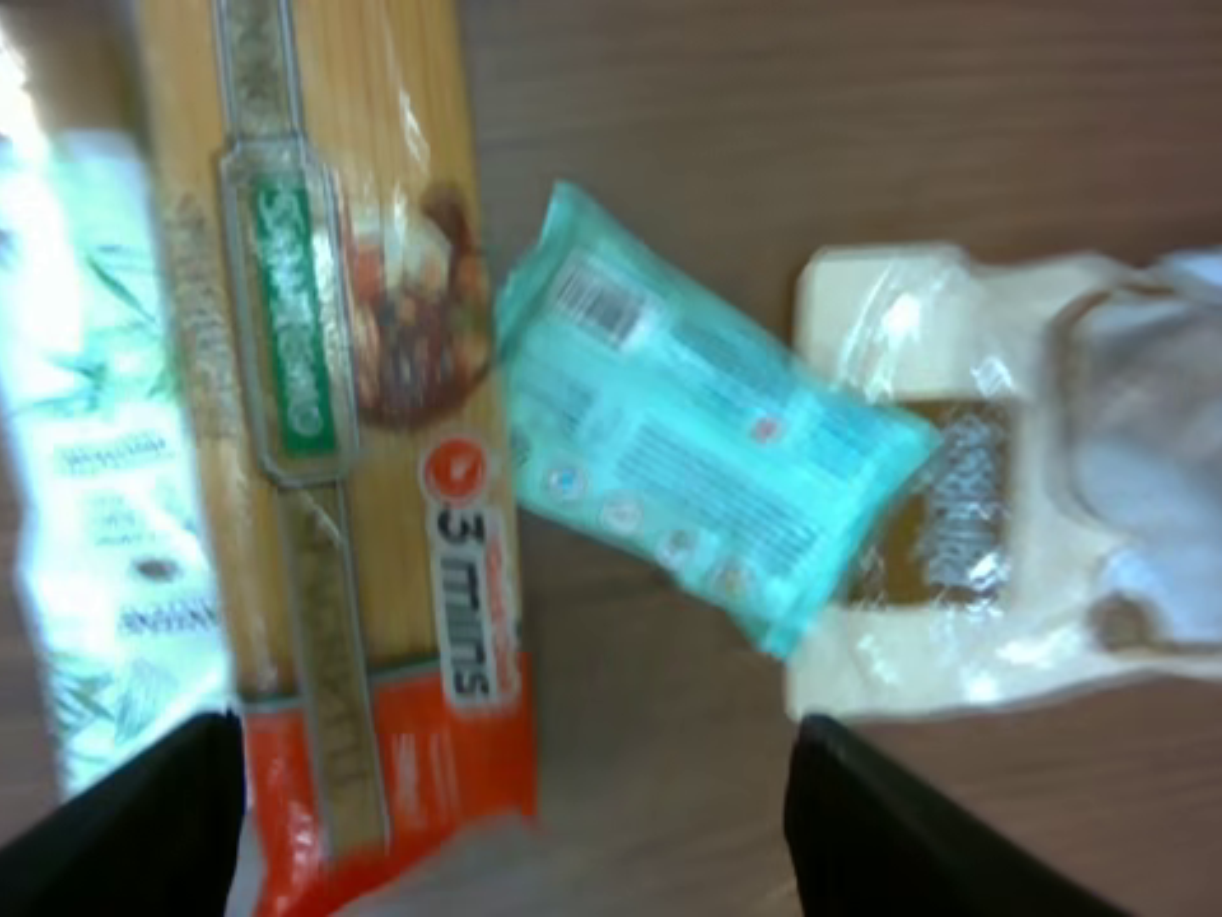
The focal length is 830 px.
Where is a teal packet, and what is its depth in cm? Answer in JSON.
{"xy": [693, 454], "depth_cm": 23.3}
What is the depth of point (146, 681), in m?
0.22
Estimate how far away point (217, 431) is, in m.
0.20
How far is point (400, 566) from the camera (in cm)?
20.4
